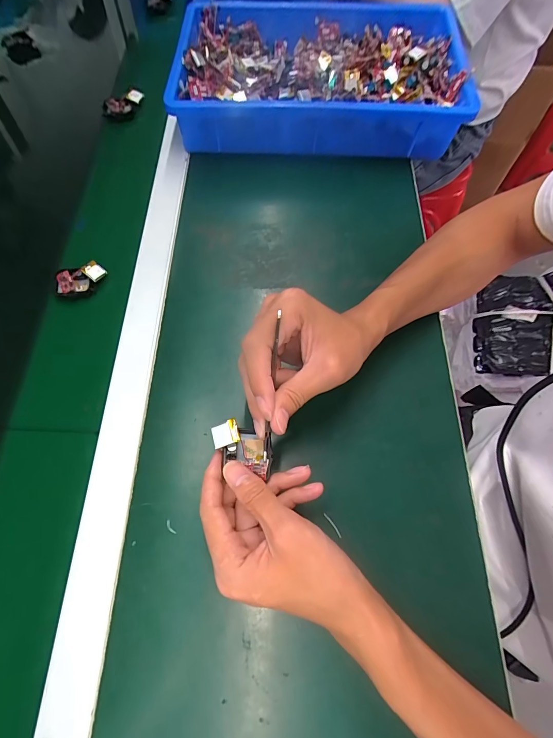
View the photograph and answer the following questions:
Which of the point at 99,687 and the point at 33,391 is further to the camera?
the point at 33,391

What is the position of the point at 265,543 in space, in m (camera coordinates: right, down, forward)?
(-0.008, 0.118, 0.213)

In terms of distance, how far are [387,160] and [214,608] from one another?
556 mm

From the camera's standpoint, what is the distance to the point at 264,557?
8.02 inches

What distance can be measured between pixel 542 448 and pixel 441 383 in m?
0.116

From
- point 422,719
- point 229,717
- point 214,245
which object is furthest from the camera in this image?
point 214,245

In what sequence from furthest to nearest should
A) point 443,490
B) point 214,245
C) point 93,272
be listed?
point 214,245, point 93,272, point 443,490

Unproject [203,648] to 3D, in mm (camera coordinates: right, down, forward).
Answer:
(-56, 216, 230)

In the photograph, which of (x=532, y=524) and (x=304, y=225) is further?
(x=304, y=225)

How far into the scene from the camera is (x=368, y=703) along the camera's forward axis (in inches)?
8.70

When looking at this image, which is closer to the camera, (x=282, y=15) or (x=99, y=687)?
(x=99, y=687)

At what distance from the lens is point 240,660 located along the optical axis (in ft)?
0.750

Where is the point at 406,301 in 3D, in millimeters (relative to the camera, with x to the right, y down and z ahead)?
(111, -54, 320)

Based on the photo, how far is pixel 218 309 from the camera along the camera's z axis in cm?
38.5

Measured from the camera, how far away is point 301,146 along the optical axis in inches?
19.04

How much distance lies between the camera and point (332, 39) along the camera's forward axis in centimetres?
57.4

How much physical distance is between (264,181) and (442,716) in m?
0.552

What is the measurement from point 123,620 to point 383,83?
2.186ft

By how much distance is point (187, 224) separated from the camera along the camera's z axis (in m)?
0.438

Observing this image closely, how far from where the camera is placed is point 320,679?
0.741 ft

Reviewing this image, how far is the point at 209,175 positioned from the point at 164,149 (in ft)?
0.242

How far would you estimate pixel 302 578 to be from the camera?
19.4 cm

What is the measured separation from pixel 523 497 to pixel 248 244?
398 millimetres
